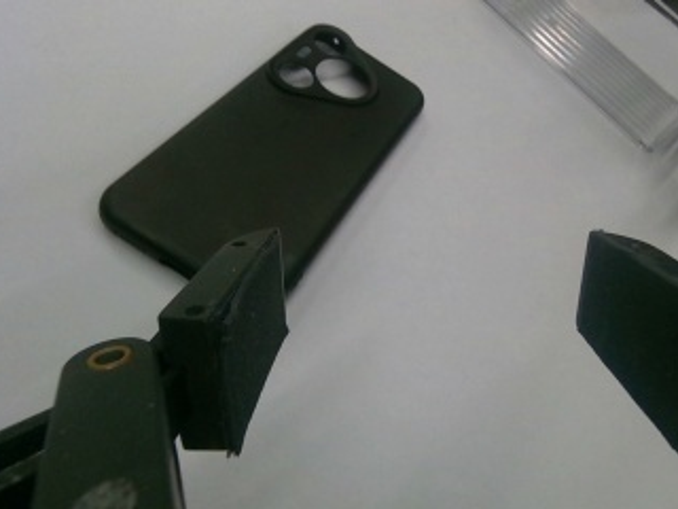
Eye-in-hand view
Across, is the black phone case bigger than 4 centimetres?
Yes.

